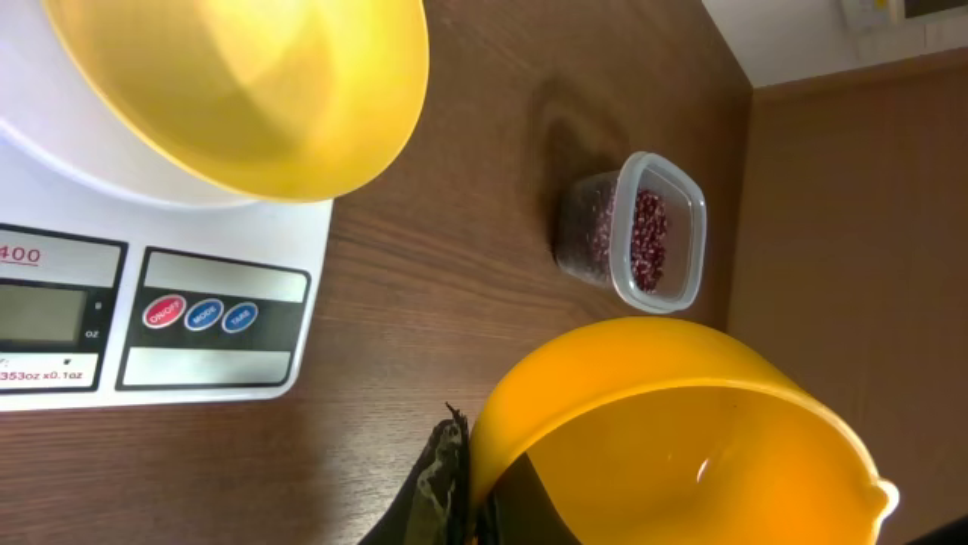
Query: Printing this photo line by line beginning at the top, would the display seen at (x=41, y=311) start printing earlier than the bright yellow scoop seen at (x=266, y=90)?
(A) no
(B) yes
Result: A
Query: If the camera were pointing due north, would the bright yellow scoop seen at (x=266, y=90) be east or west of the display seen at (x=41, y=311)?
(A) west
(B) east
Result: B
Query: To drag the bright yellow scoop seen at (x=266, y=90) away from the display seen at (x=41, y=311), should I pull it rightward in the picture?
(A) yes
(B) no
Result: A
Query: Within the frame, could more equal-width items be lined up side by side to the right of the scale seen at (x=159, y=285) than to its left?
(A) no
(B) yes
Result: B
